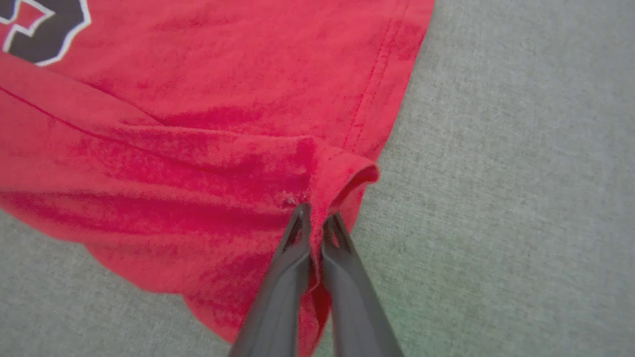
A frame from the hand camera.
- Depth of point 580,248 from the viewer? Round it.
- 12 cm
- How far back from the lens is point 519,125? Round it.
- 13 cm
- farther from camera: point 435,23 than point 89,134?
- yes
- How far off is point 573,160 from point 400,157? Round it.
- 9 cm
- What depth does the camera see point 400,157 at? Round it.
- 12 cm
